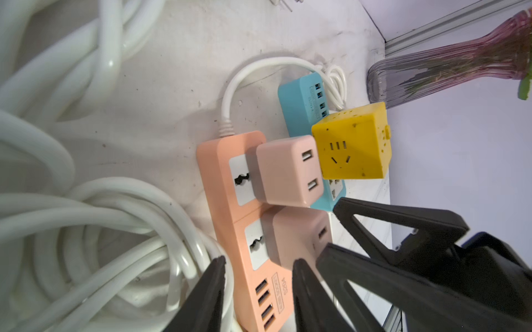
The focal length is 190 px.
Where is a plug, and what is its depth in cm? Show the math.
Position in the image: (283, 163)
Endpoints: (279, 139), (291, 205)
Size in pixels = sqrt((291 - 279)**2 + (205 - 139)**2) = 67 px
True size ~ 4.3 cm
Depth = focal length * true size / size in pixels = 190 * 4.3 / 67 = 12.2 cm
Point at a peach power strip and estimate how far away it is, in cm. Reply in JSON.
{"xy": [263, 298], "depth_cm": 15.3}
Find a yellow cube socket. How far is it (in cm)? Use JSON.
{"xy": [352, 134], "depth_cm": 17.6}
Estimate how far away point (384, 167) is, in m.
0.179
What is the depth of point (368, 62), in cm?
44.2
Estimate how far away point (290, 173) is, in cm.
12.1
